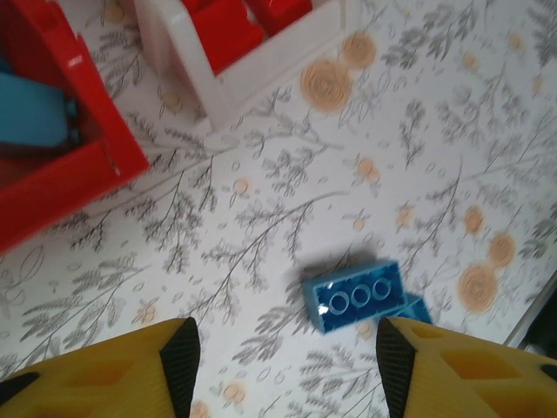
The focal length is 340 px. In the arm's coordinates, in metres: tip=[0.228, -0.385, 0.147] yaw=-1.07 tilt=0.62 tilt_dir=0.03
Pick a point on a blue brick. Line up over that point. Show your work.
Blue brick: pixel (349, 296)
Spot straight below the gripper: (224, 282)
Error right in the picture ≈ 0.077 m
Error up in the picture ≈ -0.010 m
Picture right, in the arm's axes = (cos(yaw), sin(yaw)) = (cos(-1.07), sin(-1.07)) = (0.480, -0.877)
Picture up, in the arm's axes = (-sin(yaw), cos(yaw)) = (0.877, 0.480)
Move = error right × picture right + error up × picture up = 0.077 × (0.480, -0.877) + (-0.010) × (0.877, 0.480) = (0.028, -0.072) m
Goal = tip + move = (0.228, -0.385) + (0.028, -0.072) = (0.256, -0.457) m
Length of the move = √(0.028² + (-0.072)²) = 0.077 m
Lined up before the move (within 0.02 m)? 0.077 ≥ 0.02, so no
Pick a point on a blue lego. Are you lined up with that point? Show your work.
Blue lego: pixel (36, 109)
Spot straight below the gripper: (224, 282)
Error right in the picture ≈ -0.096 m
Error up in the picture ≈ 0.091 m
Picture right, in the arm's axes = (cos(yaw), sin(yaw)) = (cos(-1.07), sin(-1.07)) = (0.480, -0.877)
Picture up, in the arm's axes = (-sin(yaw), cos(yaw)) = (0.877, 0.480)
Move = error right × picture right + error up × picture up = -0.096 × (0.480, -0.877) + 0.091 × (0.877, 0.480) = (0.034, 0.128) m
Goal = tip + move = (0.228, -0.385) + (0.034, 0.128) = (0.262, -0.257) m
Length of the move = √(0.034² + 0.128²) = 0.132 m
Lined up (within 0.02 m)? 0.132 ≥ 0.02, so no
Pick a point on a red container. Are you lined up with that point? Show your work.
Red container: pixel (107, 141)
Spot straight below the gripper: (224, 282)
Error right in the picture ≈ -0.061 m
Error up in the picture ≈ 0.073 m
Picture right, in the arm's axes = (cos(yaw), sin(yaw)) = (cos(-1.07), sin(-1.07)) = (0.480, -0.877)
Picture up, in the arm's axes = (-sin(yaw), cos(yaw)) = (0.877, 0.480)
Move = error right × picture right + error up × picture up = -0.061 × (0.480, -0.877) + 0.073 × (0.877, 0.480) = (0.035, 0.089) m
Goal = tip + move = (0.228, -0.385) + (0.035, 0.089) = (0.263, -0.296) m
Length of the move = √(0.035² + 0.089²) = 0.096 m
Lined up (within 0.02 m)? 0.096 ≥ 0.02, so no
